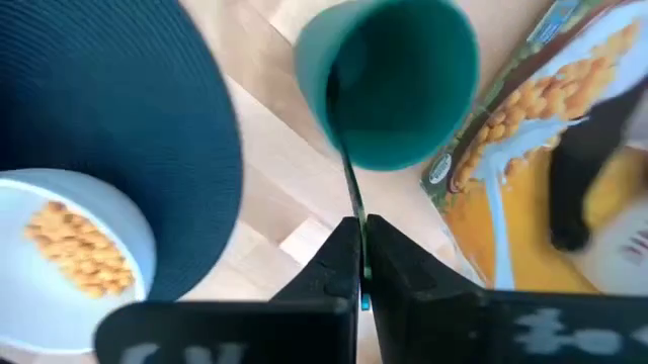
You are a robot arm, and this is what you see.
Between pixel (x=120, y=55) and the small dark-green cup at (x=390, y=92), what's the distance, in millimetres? 194
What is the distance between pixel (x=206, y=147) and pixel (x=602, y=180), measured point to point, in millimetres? 248
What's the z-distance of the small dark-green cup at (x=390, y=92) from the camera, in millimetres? 213
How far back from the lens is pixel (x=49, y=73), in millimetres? 241
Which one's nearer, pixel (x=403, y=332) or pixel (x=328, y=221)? pixel (x=403, y=332)
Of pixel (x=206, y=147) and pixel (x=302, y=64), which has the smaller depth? pixel (x=302, y=64)
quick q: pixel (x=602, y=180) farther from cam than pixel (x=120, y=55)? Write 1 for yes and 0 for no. 0
